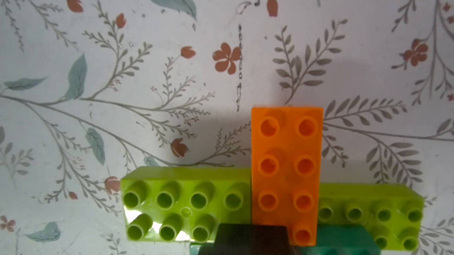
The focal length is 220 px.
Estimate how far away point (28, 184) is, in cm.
15.0
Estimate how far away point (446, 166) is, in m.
0.135
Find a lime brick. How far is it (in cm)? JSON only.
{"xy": [177, 201], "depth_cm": 10.7}
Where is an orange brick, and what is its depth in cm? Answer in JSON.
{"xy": [286, 129], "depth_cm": 9.4}
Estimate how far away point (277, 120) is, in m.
0.092
